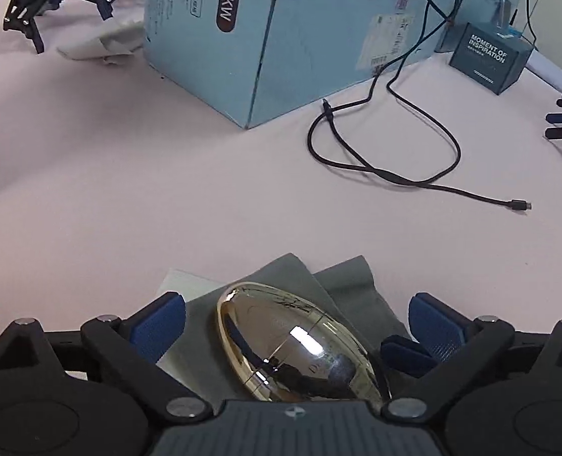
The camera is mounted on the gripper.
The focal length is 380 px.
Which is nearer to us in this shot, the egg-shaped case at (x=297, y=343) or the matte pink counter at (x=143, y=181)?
egg-shaped case
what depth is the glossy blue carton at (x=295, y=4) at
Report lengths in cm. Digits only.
25.8
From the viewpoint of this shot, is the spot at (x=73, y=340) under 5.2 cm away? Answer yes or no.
No.
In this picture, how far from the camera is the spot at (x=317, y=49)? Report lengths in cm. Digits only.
32.3
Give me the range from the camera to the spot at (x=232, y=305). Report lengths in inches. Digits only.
6.6
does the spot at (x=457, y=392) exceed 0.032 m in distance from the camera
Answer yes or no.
Yes.
